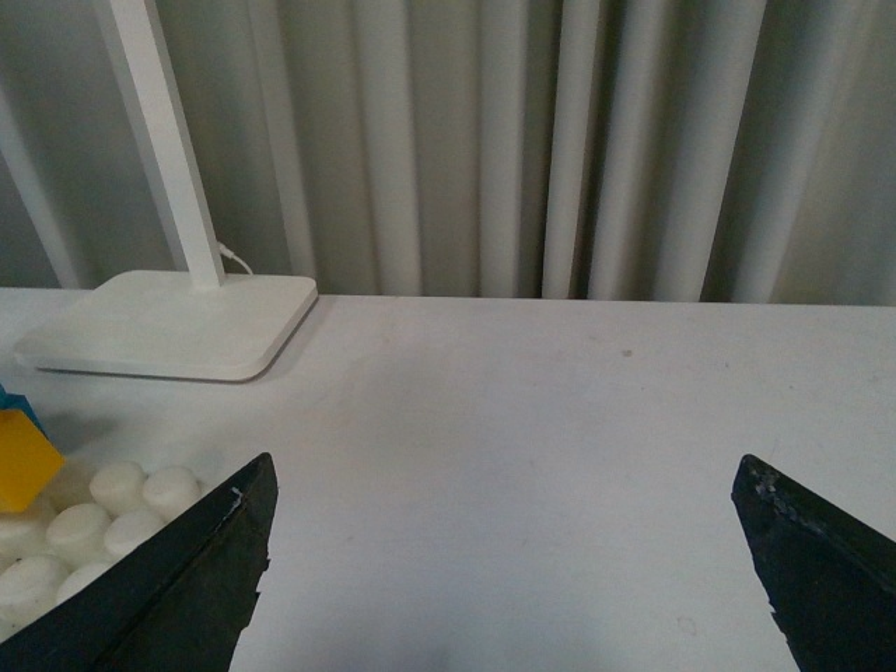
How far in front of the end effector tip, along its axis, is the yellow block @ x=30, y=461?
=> 0.110 m
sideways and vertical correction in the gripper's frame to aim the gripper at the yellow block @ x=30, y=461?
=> Left 0.195 m, down 0.099 m
